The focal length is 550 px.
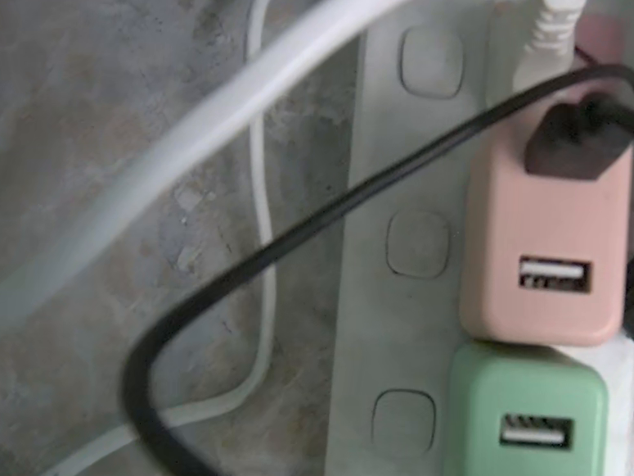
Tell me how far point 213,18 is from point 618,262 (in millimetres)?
136

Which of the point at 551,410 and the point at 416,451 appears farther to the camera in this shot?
the point at 416,451

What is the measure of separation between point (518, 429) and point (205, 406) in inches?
4.00

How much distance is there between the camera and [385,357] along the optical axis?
0.133 metres

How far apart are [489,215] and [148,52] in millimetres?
123

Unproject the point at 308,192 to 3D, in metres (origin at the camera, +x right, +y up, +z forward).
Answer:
(-0.001, 0.012, 0.169)

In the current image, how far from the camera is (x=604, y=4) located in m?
0.129

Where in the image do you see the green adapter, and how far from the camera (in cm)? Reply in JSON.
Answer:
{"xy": [528, 447], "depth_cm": 8.5}

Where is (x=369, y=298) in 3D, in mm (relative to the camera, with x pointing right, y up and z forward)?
(13, -14, 135)

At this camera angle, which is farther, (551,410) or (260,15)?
(260,15)

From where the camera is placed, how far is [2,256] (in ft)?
0.602

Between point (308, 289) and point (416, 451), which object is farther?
point (308, 289)

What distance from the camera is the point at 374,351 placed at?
13.4 cm

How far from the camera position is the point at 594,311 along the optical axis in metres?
0.085

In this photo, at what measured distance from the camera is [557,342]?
0.285 ft

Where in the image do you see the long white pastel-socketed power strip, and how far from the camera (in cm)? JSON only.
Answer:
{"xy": [369, 301], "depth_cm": 13.5}

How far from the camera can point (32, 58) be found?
0.187 m

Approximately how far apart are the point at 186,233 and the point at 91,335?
0.120ft

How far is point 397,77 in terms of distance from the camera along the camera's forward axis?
0.139 metres
